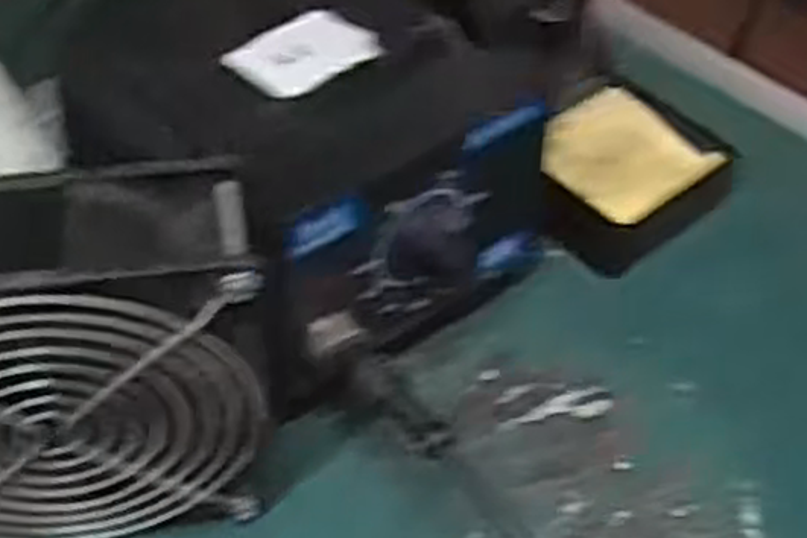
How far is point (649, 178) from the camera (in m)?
0.446
